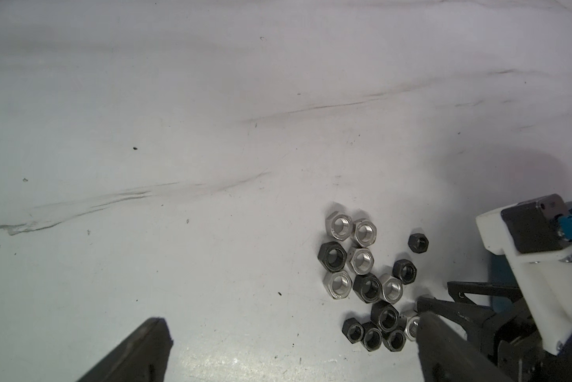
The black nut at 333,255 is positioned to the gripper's right.
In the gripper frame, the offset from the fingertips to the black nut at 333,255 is 0.050 m to the right, 0.091 m down and 0.133 m forward.
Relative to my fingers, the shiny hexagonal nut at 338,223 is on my right.
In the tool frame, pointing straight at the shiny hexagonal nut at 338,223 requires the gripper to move down.
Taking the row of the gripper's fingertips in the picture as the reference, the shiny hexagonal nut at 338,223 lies above it.
